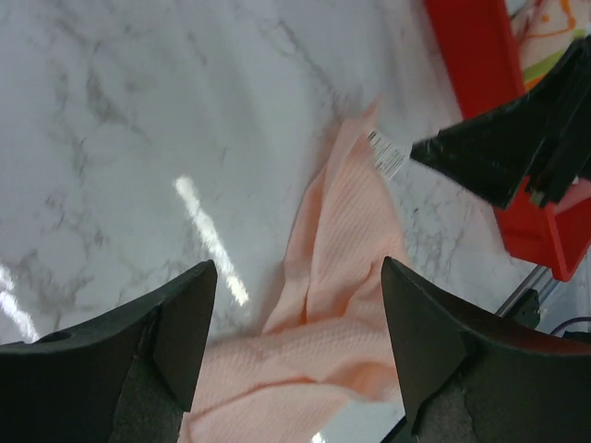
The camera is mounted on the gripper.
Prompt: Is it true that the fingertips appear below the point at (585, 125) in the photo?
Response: Yes.

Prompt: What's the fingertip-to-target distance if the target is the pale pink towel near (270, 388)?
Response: The straight-line distance between the gripper tips and the pale pink towel near (270, 388) is 20.0 centimetres.

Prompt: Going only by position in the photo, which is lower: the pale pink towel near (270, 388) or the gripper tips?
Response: The pale pink towel near (270, 388) is lower in the photo.

